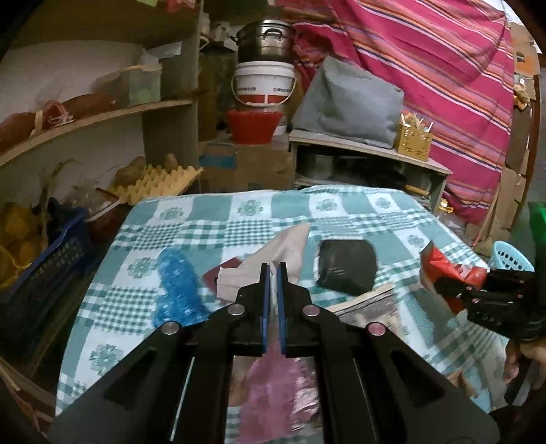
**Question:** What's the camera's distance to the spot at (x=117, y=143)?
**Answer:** 563mm.

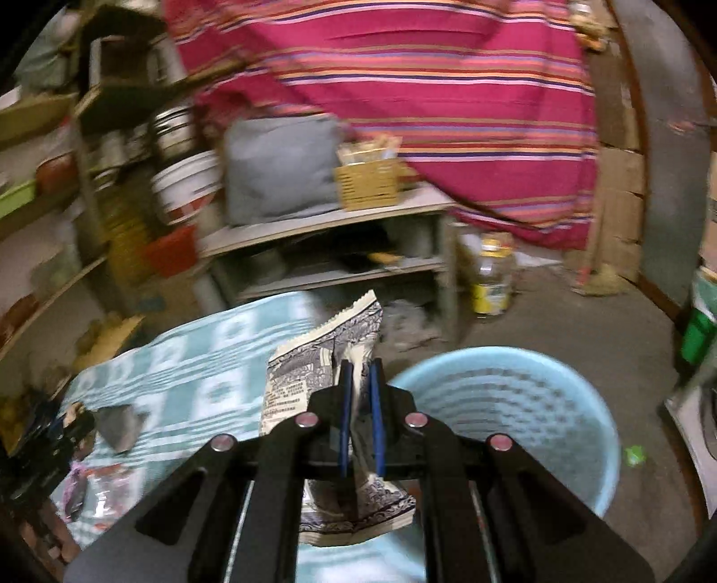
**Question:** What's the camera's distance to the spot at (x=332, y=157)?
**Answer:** 720mm.

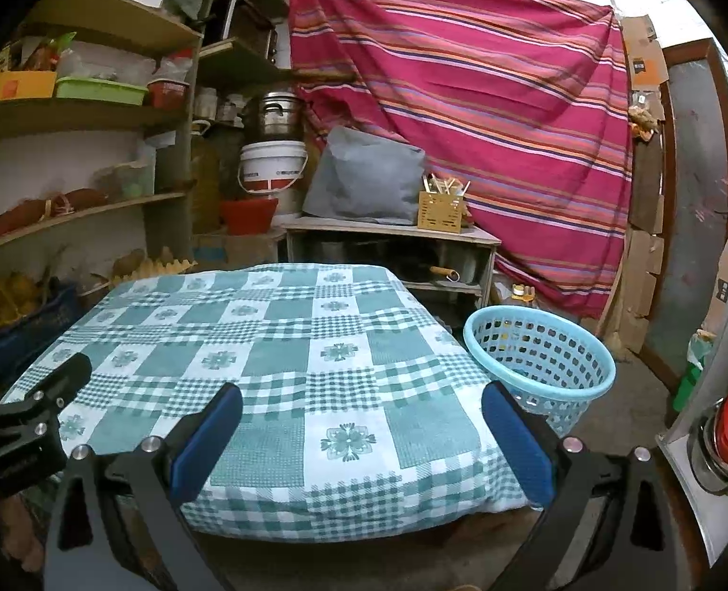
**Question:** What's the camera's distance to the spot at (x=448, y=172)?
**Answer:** 1157mm.

